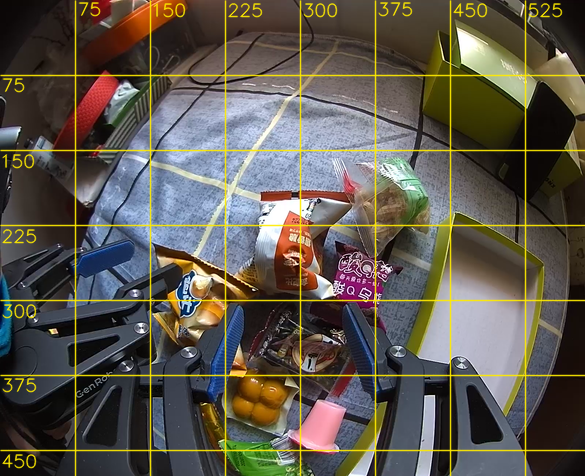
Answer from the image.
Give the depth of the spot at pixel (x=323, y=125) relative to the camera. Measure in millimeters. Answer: 233
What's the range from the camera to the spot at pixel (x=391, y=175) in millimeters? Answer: 146
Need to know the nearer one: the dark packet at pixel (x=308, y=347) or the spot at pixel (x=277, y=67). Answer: dark packet at pixel (x=308, y=347)
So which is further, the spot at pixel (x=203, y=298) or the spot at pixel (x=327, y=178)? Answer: spot at pixel (x=327, y=178)
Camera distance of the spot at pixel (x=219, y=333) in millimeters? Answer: 89
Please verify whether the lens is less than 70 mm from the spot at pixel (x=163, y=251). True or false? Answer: False.
